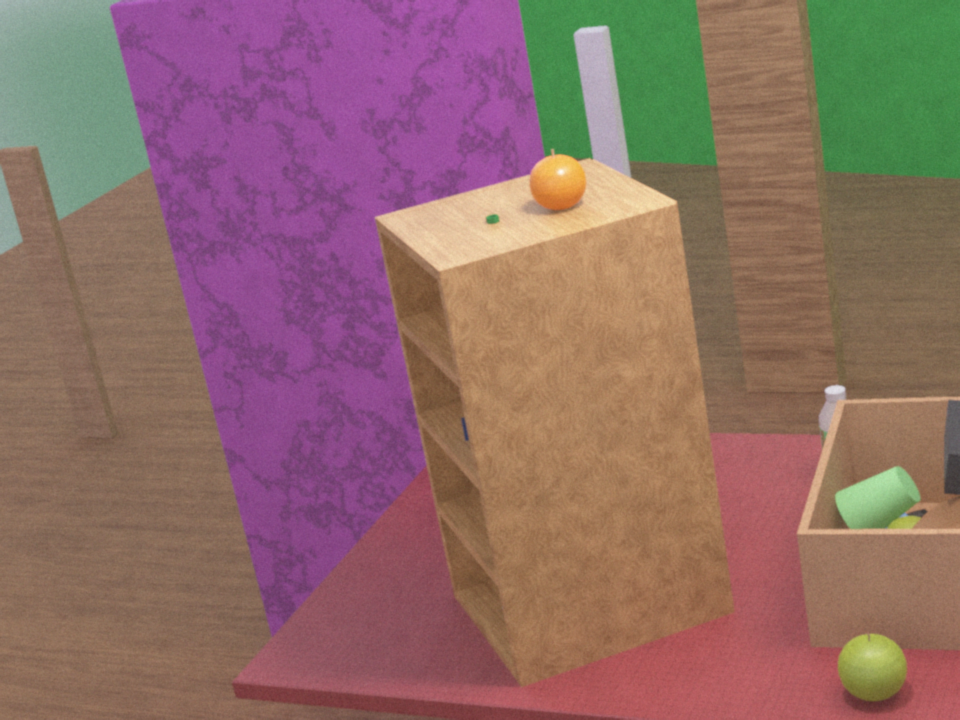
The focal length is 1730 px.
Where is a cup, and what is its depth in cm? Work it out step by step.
Location: (878, 500)
Opposite edges: (843, 517), (915, 486)
Size in the image = √((915 − 843)² + (517 − 486)²) = 78 px
Physical size ≈ 10.7 cm
Depth = focal length × physical size / size in the image = 1730 × 10.7 / 78 = 237.3 cm
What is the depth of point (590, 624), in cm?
231.6
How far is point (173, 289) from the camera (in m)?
6.404
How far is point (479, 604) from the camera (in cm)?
249.9
